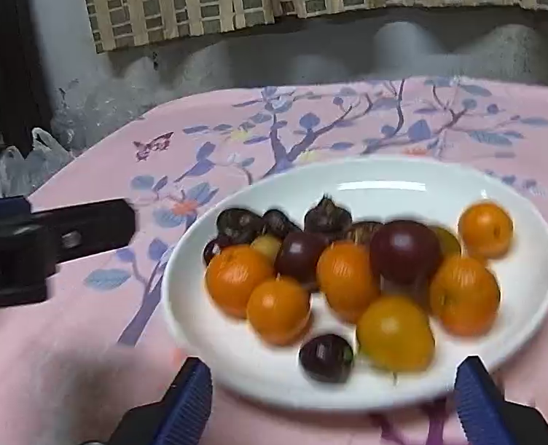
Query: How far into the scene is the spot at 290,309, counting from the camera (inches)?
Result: About 9.5 inches.
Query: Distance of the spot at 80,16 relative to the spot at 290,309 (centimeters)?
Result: About 147.1 centimeters.
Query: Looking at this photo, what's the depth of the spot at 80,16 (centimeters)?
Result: About 131.1 centimeters.
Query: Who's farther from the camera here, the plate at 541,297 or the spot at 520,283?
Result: The spot at 520,283.
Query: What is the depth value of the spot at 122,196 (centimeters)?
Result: About 49.1 centimeters.
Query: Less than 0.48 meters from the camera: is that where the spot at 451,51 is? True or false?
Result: False.
